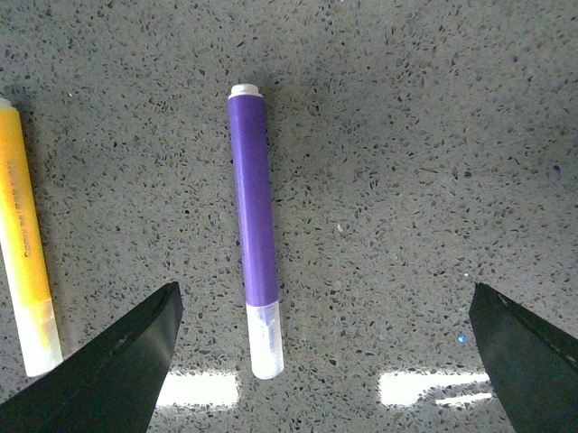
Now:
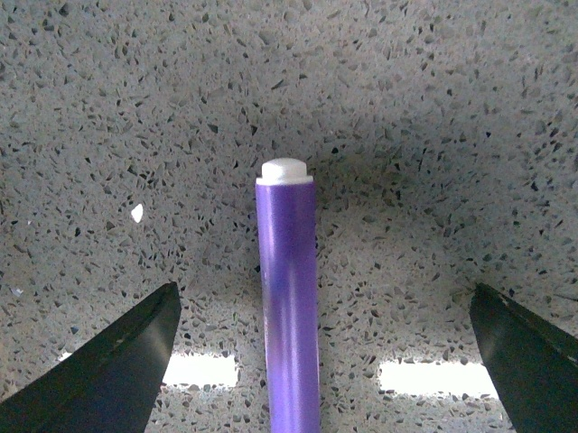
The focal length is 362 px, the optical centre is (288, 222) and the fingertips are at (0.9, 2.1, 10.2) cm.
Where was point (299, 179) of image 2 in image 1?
[253, 93]
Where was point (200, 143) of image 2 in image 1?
[194, 82]
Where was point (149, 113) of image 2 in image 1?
[162, 64]
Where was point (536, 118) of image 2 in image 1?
[395, 57]
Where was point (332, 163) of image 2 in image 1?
[275, 90]
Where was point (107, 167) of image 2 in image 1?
[136, 100]
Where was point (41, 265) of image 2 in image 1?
[91, 168]
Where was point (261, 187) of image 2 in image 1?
[230, 99]
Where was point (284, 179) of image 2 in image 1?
[245, 91]
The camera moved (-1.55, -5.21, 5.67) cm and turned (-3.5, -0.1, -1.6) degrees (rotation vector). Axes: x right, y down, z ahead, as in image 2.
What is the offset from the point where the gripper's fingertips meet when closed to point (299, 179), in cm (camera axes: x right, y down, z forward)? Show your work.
Same point in image 1: (253, 93)
Lens distortion: small
With the camera's turn undone = (253, 93) rotated by (3.5, 0.1, 1.6) degrees = (257, 67)
Parallax in y = 67 - 179 = -112 px
Pixels from centre = 67 - 222 = -155 px
Depth = (focal length * move down - pixels from centre * move ahead) / parallax = (362 * (-5.21) - (-155) * 5.67) / (-112) = (-1886.02 - (-878.85)) / (-112) = -1007.17 / (-112) = 9.0 cm
Right of the camera = (x - centre x) * depth / focal length = (299 - 288) * 9.0 / 362 = 0.3 cm
Down from the camera = (y - centre y) * depth / focal length = (179 - 222) * 9.0 / 362 = -1.1 cm
From the fingertips = (right, down, depth) - fingertips = (0.3, -1.1, 9.0) - (0.9, 2.1, 10.2) = (-0.6, -3.2, -1.2) cm
Would closing now pinch that exact spot? no
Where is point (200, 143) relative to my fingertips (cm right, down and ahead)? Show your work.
Same point in image 1: (194, 82)
Lens distortion: small
With the camera's turn undone = (194, 82) rotated by (3.5, 0.1, 1.6) degrees = (197, 53)
Parallax in y = 53 - 143 = -90 px
Pixels from centre = 53 - 222 = -169 px
Depth = (focal length * move down - pixels from centre * move ahead) / parallax = (362 * (-5.21) - (-169) * 5.67) / (-90) = (-1886.02 - (-958.23)) / (-90) = -927.79 / (-90) = 10.3 cm
Right of the camera = (x - centre x) * depth / focal length = (200 - 288) * 10.3 / 362 = -2.5 cm
Down from the camera = (y - centre y) * depth / focal length = (143 - 222) * 10.3 / 362 = -2.2 cm
From the fingertips = (right, down, depth) - fingertips = (-2.5, -2.2, 10.3) - (0.9, 2.1, 10.2) = (-3.4, -4.3, 0.1) cm
Would closing now pinch that exact spot? no
